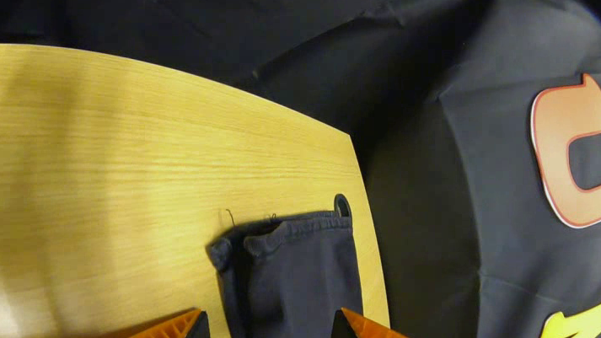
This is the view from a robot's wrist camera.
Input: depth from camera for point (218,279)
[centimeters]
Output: Its depth is about 15.8cm.
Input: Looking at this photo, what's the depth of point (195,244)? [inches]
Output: 6.1in, roughly.
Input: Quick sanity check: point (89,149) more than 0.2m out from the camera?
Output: no
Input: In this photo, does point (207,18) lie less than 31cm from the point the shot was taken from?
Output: no
